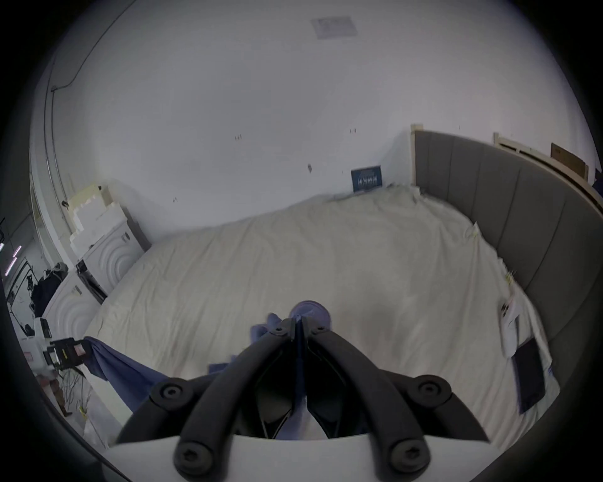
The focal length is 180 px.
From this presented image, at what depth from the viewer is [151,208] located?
112.2 cm

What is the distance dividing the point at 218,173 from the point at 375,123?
3.115 ft

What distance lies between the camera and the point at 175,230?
4.015 ft

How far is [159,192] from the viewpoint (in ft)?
3.419

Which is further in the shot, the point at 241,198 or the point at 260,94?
the point at 241,198

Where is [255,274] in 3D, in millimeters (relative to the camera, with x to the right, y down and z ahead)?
(-155, 111, 577)

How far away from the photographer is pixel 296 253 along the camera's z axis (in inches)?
24.20

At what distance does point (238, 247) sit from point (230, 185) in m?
0.481

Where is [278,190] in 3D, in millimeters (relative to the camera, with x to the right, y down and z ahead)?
(-139, -300, 1026)

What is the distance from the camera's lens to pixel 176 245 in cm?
102.1

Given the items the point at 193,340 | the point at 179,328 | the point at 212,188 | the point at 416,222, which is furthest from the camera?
the point at 212,188

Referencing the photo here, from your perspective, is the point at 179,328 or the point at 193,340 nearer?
the point at 193,340

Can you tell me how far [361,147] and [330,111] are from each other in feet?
0.830

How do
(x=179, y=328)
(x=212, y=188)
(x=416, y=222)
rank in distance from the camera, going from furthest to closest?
(x=212, y=188), (x=416, y=222), (x=179, y=328)

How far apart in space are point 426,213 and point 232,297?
73.3 centimetres

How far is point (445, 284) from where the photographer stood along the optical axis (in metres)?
0.336

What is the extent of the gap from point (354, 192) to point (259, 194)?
56.8 cm

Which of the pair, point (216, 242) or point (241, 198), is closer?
point (216, 242)

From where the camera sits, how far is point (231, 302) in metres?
0.498

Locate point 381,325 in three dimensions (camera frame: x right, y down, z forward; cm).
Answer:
(16.9, 18.0, 33.1)

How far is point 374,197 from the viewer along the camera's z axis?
0.813 metres

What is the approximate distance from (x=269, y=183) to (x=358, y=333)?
0.909 metres

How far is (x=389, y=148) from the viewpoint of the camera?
0.840 meters
